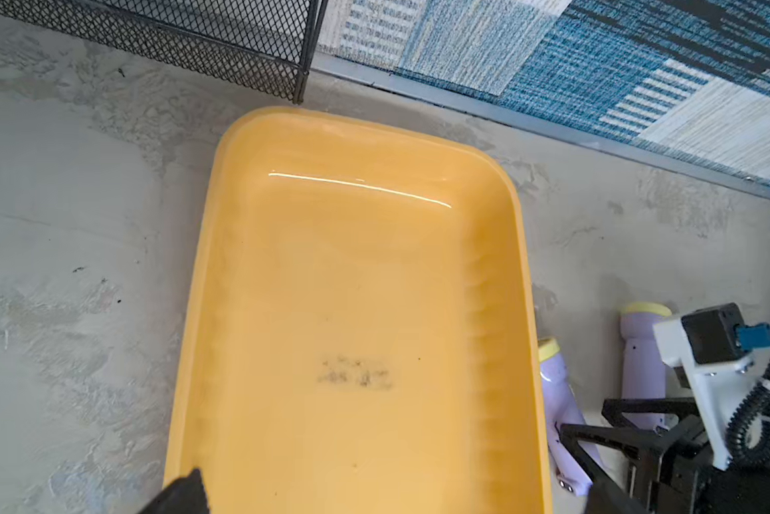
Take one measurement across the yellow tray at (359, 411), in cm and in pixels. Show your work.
Physical span: about 24.7 cm
Edge pixels: (177, 385), (539, 385)
Span in the image = 539 - 177 = 362 px
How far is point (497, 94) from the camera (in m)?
0.515
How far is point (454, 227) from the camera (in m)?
0.431
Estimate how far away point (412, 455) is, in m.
0.351
